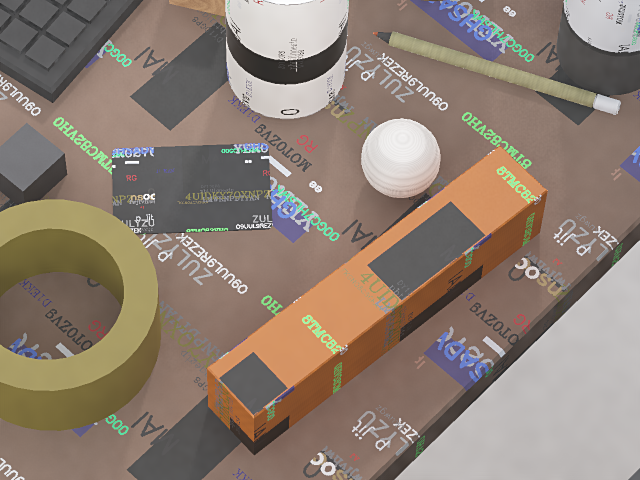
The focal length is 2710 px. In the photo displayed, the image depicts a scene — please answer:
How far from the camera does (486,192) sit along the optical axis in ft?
4.680

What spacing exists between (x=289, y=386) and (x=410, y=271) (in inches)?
3.58

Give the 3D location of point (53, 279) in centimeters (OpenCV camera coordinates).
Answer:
(-14.2, 2.1, 145.0)

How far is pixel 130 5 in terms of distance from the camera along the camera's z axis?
1.522 metres

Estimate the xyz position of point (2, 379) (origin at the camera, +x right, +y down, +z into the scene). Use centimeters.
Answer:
(-16.0, 7.0, 136.7)

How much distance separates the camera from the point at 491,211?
1421mm

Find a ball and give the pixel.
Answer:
(400, 158)

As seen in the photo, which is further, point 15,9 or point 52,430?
point 15,9

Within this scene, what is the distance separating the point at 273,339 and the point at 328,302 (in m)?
0.035

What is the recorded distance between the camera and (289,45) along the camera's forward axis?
1430 mm

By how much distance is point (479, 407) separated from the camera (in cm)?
231.3

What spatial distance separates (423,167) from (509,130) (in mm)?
75

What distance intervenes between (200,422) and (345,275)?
0.108 meters

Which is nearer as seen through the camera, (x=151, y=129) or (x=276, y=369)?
(x=276, y=369)

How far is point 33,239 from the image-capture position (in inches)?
55.77

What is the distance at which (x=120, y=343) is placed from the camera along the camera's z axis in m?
1.378

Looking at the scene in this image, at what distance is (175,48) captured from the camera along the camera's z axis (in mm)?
1521
